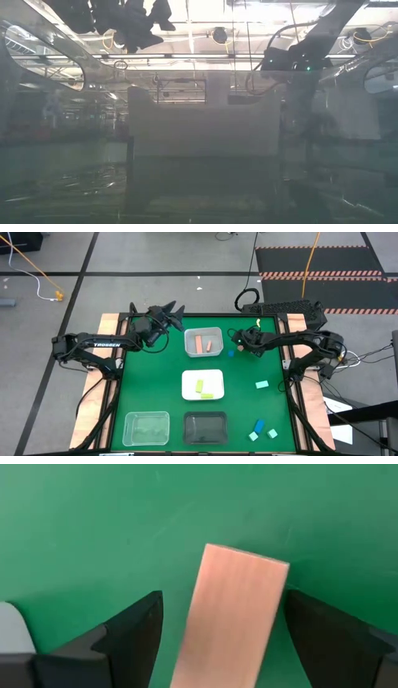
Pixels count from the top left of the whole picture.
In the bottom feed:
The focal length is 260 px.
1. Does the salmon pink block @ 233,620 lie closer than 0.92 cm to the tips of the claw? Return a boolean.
false
